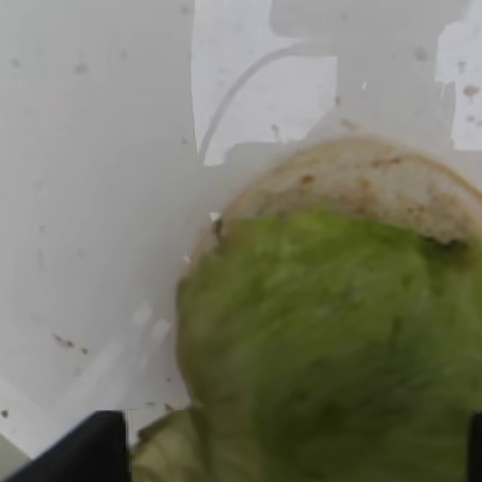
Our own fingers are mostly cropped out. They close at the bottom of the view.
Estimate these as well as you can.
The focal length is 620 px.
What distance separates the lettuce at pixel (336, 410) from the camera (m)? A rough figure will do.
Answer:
0.12 metres
